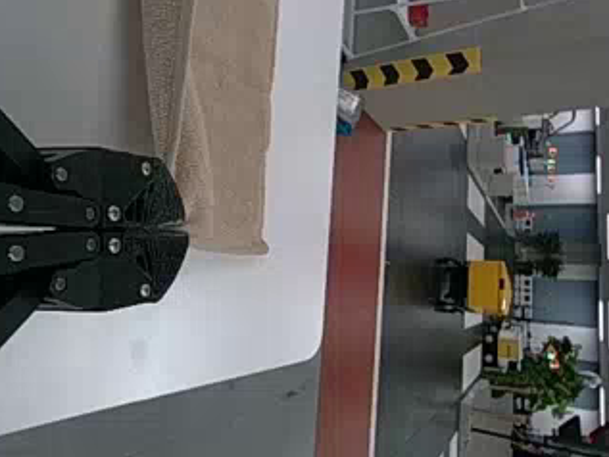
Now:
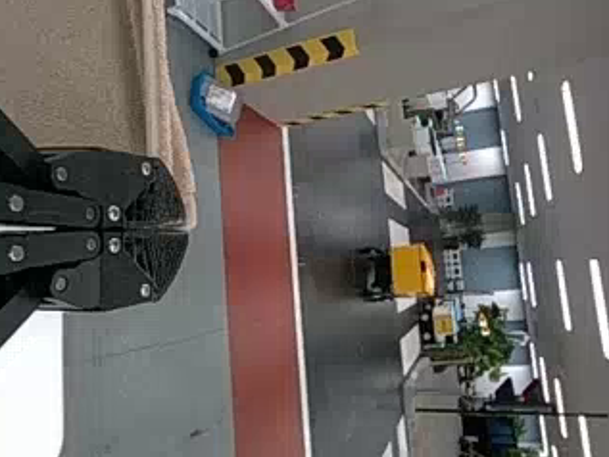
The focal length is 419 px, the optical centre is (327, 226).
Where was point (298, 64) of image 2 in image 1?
[421, 75]
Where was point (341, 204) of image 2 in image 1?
[427, 212]
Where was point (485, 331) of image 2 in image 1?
[553, 364]
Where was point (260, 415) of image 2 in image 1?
[339, 395]
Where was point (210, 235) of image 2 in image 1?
[321, 223]
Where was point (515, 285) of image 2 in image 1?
[591, 323]
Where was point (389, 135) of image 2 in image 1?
[478, 150]
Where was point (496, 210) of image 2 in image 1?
[579, 240]
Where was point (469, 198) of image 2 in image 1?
[550, 224]
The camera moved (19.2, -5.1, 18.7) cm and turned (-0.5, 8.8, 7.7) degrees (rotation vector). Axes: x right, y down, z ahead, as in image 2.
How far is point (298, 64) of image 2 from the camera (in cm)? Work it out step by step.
Match in image 1: (421, 75)
Lens distortion: small
With the camera's turn undone = (421, 75) rotated by (0.5, -8.8, -7.7) degrees = (335, 67)
Parallax in x = 335 − 298 = 37 px
Pixels from centre = 335 − 327 = 8 px
Depth = (focal length × move right − pixels from centre × move ahead) / parallax = (419 × 19.2 − 8 × 18.7) / 37 = (8044.8 − 149.6) / 37 = 7895.2 / 37 = 213.4 cm
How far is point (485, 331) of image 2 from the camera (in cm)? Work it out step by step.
Match in image 1: (553, 364)
Lens distortion: small
With the camera's turn undone = (553, 364) rotated by (0.5, -8.8, -7.7) degrees = (490, 326)
Parallax in x = 490 − 485 = 5 px, too small to triangulate
Depth by eye ≈ 835.0 cm
